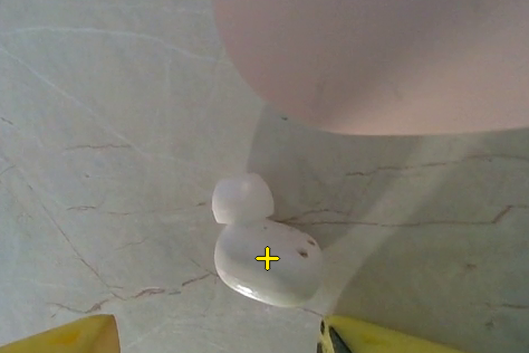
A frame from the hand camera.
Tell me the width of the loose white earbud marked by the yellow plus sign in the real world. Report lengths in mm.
Maybe 16 mm.
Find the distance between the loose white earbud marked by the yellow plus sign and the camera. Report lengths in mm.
The loose white earbud marked by the yellow plus sign sits about 80 mm away.
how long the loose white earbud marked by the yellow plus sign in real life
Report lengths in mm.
Maybe 28 mm.
